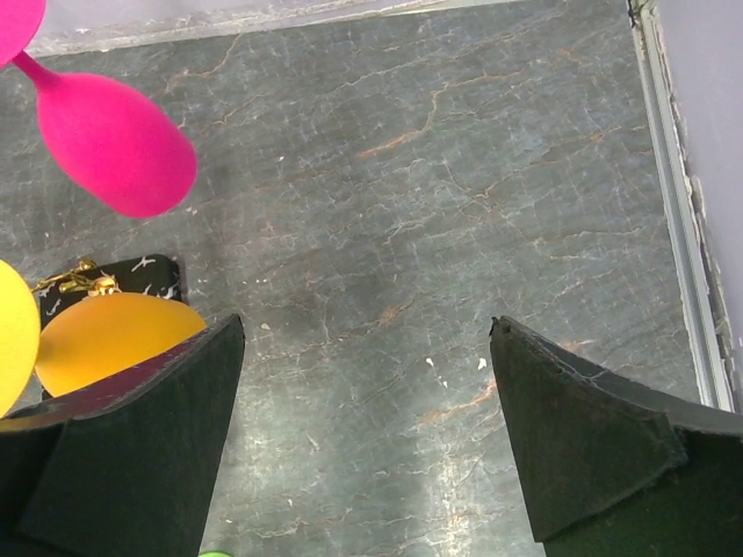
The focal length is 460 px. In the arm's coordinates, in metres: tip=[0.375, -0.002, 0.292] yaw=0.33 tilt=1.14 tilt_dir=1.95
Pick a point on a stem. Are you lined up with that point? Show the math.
Stem: pixel (42, 78)
Going straight down, the gripper lands at: (400, 372)
Gap right in the image ≈ -0.191 m
Gap up in the image ≈ 0.153 m
Image right, in the arm's axes = (cos(yaw), sin(yaw)) = (cos(0.33), sin(0.33)) = (0.946, 0.324)
Image up, in the arm's axes = (-sin(yaw), cos(yaw)) = (-0.324, 0.946)
Move = gap right × image right + gap up × image up = -0.191 × (0.946, 0.324) + 0.153 × (-0.324, 0.946) = (-0.230, 0.083) m
Goal = tip + move = (0.375, -0.002) + (-0.230, 0.083) = (0.145, 0.081) m
Distance to move = √((-0.230)² + 0.083²) = 0.245 m
Lined up (within 0.02 m)? 0.245 ≥ 0.02, so no
